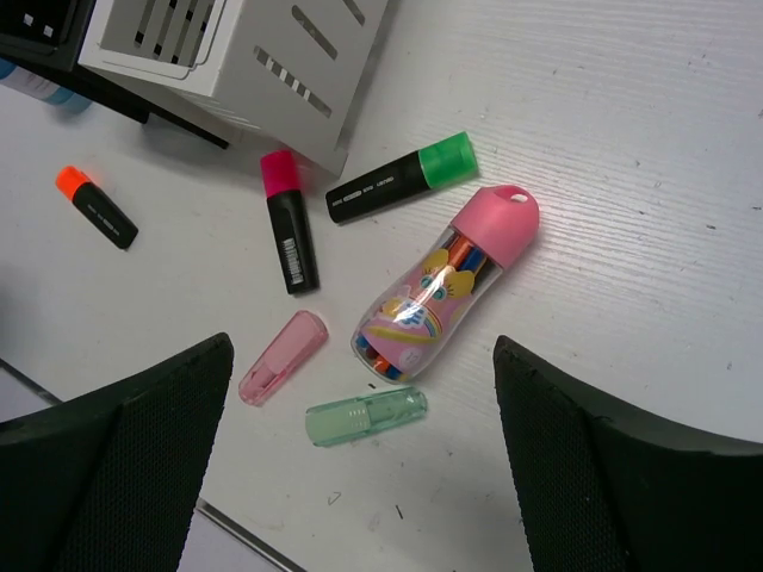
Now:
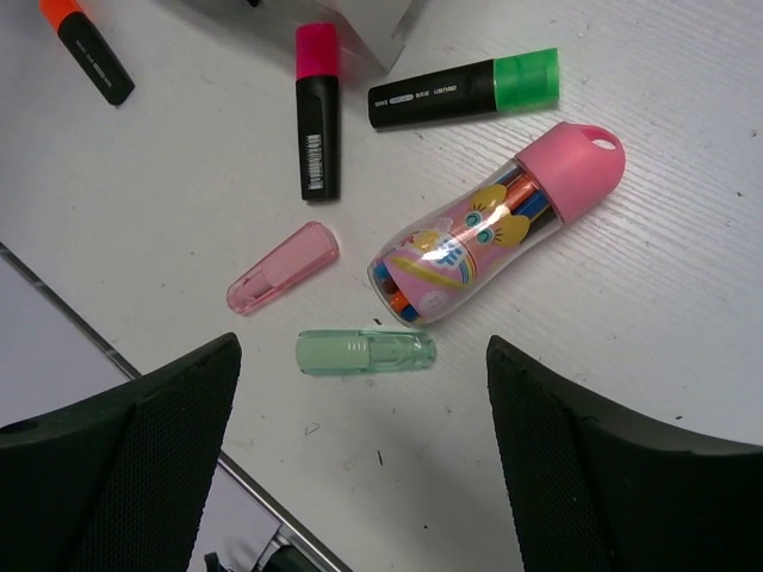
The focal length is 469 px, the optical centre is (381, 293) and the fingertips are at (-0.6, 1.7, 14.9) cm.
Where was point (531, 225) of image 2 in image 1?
[476, 277]
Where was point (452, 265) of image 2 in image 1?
[418, 323]
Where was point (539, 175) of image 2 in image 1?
[471, 235]
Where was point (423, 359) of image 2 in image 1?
[417, 410]
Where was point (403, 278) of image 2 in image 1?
[380, 343]
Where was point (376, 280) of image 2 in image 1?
[359, 350]
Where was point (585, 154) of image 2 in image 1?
[503, 210]
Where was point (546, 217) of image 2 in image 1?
[488, 267]
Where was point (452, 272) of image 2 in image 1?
[419, 329]
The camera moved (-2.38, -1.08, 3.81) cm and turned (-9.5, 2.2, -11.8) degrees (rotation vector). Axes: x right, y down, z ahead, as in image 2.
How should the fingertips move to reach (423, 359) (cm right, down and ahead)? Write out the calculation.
In image 1: (417, 410)
Lens distortion: small
Without the rotation = (417, 410) rotated by (9.5, -2.2, 11.8) degrees = (382, 333)
Disparity in x = 382 − 423 = -41 px
Pixels from centre = 382 − 381 = 1 px
Depth = (focal length × move right − pixels from centre × move ahead) ÷ disparity = (469 × (-2.38) − 1 × 3.81) ÷ (-41) = (-1116.22 − 3.81) ÷ (-41) = -1120.03 ÷ (-41) = 27.3 cm
Right of the camera = (x − centre x) × depth ÷ focal length = (423 − 381) × 27.3 ÷ 469 = 2.4 cm
Down from the camera = (y − centre y) × depth ÷ focal length = (359 − 293) × 27.3 ÷ 469 = 3.8 cm
From the fingertips = (right, down, depth) − fingertips = (2.4, 3.8, 27.3) − (-0.6, 1.7, 14.9) = (3.0, 2.1, 12.4) cm
Would closing now pinch that exact spot? no
